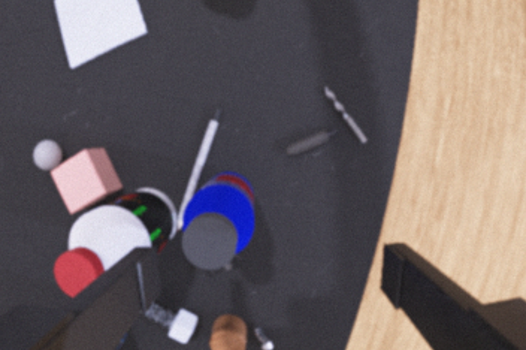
fingertip offset to the bolt @ x=263, y=338 - left: 0.005 m; down: 0.149 m; forward: 0.181 m
fingertip offset to the plug @ x=310, y=142 - right: 0.038 m; up: 0.057 m; forward: 0.180 m
fingertip offset to the bottle @ x=214, y=229 - left: 0.030 m; up: 0.011 m; forward: 0.031 m
